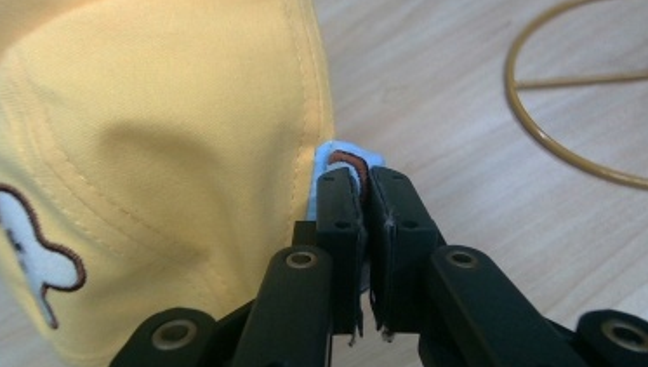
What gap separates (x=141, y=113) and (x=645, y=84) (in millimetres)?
269

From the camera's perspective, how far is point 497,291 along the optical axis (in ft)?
0.207

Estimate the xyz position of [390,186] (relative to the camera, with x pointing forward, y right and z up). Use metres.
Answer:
(0.098, 0.017, -0.001)

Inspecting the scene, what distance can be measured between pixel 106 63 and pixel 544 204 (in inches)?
8.15

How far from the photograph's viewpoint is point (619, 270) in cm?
17.6

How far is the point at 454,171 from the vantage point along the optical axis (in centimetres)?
22.2

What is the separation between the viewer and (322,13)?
12.99 inches

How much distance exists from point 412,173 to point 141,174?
16.5 cm

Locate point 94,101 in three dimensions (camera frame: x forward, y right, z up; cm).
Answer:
(9.5, -5.8, 2.1)

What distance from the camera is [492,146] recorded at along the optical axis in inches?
8.82

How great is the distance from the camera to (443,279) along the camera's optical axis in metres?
0.067

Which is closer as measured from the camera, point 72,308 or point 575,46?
point 72,308

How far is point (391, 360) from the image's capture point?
18.0 cm

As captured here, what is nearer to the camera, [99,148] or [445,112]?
[99,148]

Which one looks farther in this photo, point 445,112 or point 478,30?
point 478,30

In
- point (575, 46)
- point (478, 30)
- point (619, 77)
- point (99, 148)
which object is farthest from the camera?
point (478, 30)

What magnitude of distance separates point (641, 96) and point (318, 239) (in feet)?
0.785

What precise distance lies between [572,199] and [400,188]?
150 millimetres

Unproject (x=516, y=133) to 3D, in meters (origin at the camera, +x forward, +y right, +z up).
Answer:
(0.225, 0.115, 0.030)

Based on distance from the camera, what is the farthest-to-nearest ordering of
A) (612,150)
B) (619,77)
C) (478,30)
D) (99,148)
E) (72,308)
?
(478,30)
(619,77)
(612,150)
(72,308)
(99,148)

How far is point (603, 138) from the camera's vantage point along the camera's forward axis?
8.27 inches

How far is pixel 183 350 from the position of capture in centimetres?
5.4

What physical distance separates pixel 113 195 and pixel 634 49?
0.297 metres
